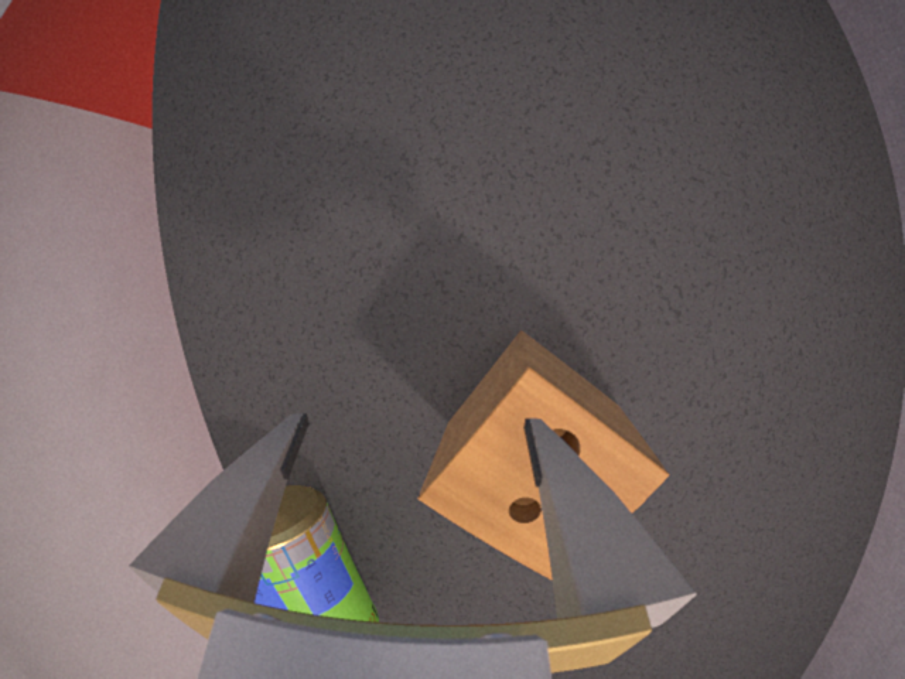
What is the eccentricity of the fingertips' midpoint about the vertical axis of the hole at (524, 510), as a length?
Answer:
roughly 5.5 centimetres
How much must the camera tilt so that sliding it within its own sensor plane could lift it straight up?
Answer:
roughly 77°
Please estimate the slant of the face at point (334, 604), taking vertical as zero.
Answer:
roughly 29°
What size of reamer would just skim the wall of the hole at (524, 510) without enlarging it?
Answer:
roughly 1.2 centimetres
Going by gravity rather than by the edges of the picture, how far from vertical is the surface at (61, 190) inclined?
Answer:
roughly 0°
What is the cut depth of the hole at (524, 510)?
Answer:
roughly 1.3 centimetres
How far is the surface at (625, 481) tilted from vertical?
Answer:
roughly 90°
